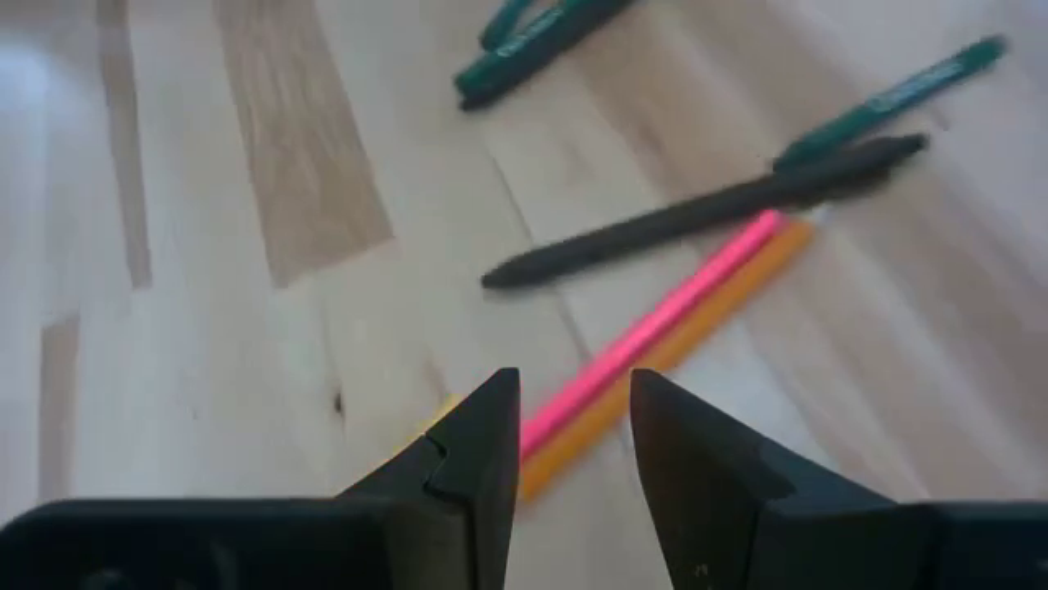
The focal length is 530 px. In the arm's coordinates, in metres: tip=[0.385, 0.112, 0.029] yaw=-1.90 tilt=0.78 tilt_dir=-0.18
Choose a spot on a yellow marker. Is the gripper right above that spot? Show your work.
Yellow marker: pixel (580, 435)
Spot straight below the gripper: (586, 425)
Error right in the image: about -0.002 m
Error up in the image: about -0.003 m
Image right, in the arm's axes = (cos(yaw), sin(yaw)) = (cos(-1.90), sin(-1.90)) = (-0.323, -0.946)
Image up, in the arm's axes = (-sin(yaw), cos(yaw)) = (0.946, -0.323)
Move = error right * image right + error up * image up = -0.002 * (-0.323, -0.946) + (-0.003) * (0.946, -0.323) = (-0.002, 0.003) m
Goal = tip + move = (0.385, 0.112) + (-0.002, 0.003) = (0.383, 0.115) m
Distance to move = sqrt((-0.002)^2 + 0.003^2) = 0.004 m
Lined up (within 0.02 m)? 0.004 < 0.02, so yes
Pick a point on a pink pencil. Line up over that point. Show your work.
Pink pencil: pixel (583, 387)
Spot straight below the gripper: (586, 425)
Error right in the image: about 0.000 m
Error up in the image: about 0.010 m
Image right, in the arm's axes = (cos(yaw), sin(yaw)) = (cos(-1.90), sin(-1.90)) = (-0.323, -0.946)
Image up, in the arm's axes = (-sin(yaw), cos(yaw)) = (0.946, -0.323)
Move = error right * image right + error up * image up = 0.000 * (-0.323, -0.946) + 0.010 * (0.946, -0.323) = (0.009, -0.003) m
Goal = tip + move = (0.385, 0.112) + (0.009, -0.003) = (0.394, 0.109) m
Distance to move = sqrt(0.009^2 + (-0.003)^2) = 0.009 m
Lined up before moving (within 0.02 m)? 0.009 < 0.02, so yes
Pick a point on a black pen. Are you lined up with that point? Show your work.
Black pen: pixel (813, 182)
Spot straight below the gripper: (586, 425)
Error right in the image: about 0.074 m
Error up in the image: about 0.072 m
Image right, in the arm's axes = (cos(yaw), sin(yaw)) = (cos(-1.90), sin(-1.90)) = (-0.323, -0.946)
Image up, in the arm's axes = (-sin(yaw), cos(yaw)) = (0.946, -0.323)
Move = error right * image right + error up * image up = 0.074 * (-0.323, -0.946) + 0.072 * (0.946, -0.323) = (0.044, -0.093) m
Goal = tip + move = (0.385, 0.112) + (0.044, -0.093) = (0.429, 0.019) m
Distance to move = sqrt(0.044^2 + (-0.093)^2) = 0.103 m
Lined up (within 0.02 m)? 0.103 >= 0.02, so no
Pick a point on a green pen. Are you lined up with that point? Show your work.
Green pen: pixel (827, 138)
Spot straight below the gripper: (586, 425)
Error right in the image: about 0.083 m
Error up in the image: about 0.089 m
Image right, in the arm's axes = (cos(yaw), sin(yaw)) = (cos(-1.90), sin(-1.90)) = (-0.323, -0.946)
Image up, in the arm's axes = (-sin(yaw), cos(yaw)) = (0.946, -0.323)
Move = error right * image right + error up * image up = 0.083 * (-0.323, -0.946) + 0.089 * (0.946, -0.323) = (0.057, -0.107) m
Goal = tip + move = (0.385, 0.112) + (0.057, -0.107) = (0.442, 0.005) m
Distance to move = sqrt(0.057^2 + (-0.107)^2) = 0.121 m
Lined up (within 0.02 m)? 0.121 >= 0.02, so no
